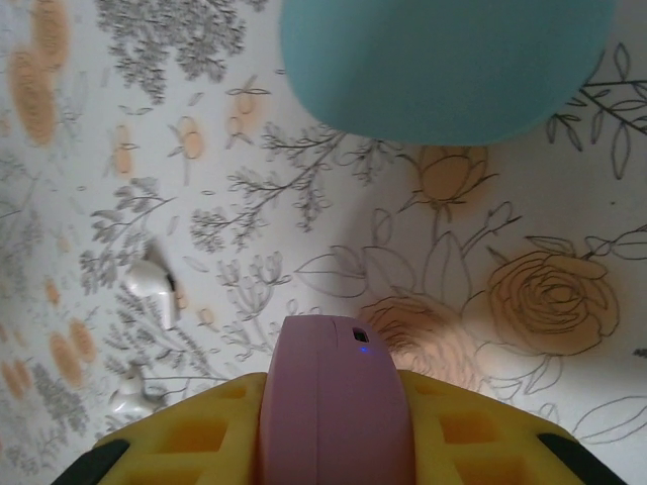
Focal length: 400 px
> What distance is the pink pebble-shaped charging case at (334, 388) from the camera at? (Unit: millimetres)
~69 mm
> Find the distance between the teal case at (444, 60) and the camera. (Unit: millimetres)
~65 mm
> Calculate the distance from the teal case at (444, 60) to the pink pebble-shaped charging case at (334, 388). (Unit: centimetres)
~5.9 cm
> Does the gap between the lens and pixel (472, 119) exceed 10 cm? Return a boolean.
false
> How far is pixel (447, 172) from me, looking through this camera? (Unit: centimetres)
~9.6 cm
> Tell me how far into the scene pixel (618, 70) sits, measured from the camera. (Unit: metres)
~0.073 m
